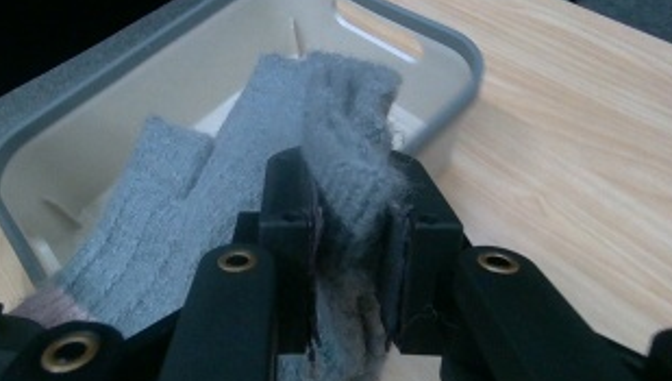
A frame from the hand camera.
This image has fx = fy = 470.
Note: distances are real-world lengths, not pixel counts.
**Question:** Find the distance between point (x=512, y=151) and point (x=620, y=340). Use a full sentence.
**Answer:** The direct distance between point (x=512, y=151) and point (x=620, y=340) works out to 0.134m.

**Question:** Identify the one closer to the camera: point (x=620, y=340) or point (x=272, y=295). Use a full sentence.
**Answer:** The nearer to the camera, of point (x=620, y=340) and point (x=272, y=295), is point (x=272, y=295).

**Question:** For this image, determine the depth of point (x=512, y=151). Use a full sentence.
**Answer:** Point (x=512, y=151) lies at roughly 0.345m from the camera.

